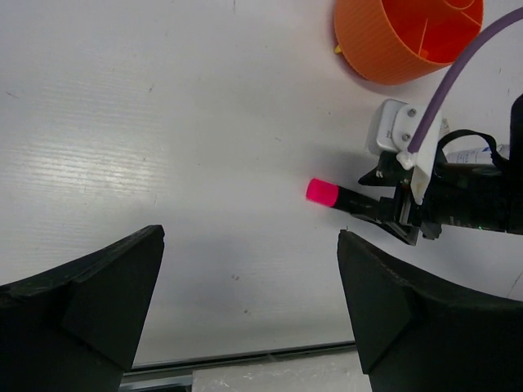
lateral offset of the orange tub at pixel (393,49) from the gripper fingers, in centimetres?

right: 13.7 centimetres

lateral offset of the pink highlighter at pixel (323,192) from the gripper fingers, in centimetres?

right: 7.5 centimetres

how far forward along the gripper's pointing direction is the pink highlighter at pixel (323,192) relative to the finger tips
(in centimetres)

15.8 centimetres

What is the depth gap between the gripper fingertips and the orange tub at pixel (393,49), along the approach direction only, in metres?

0.241 metres

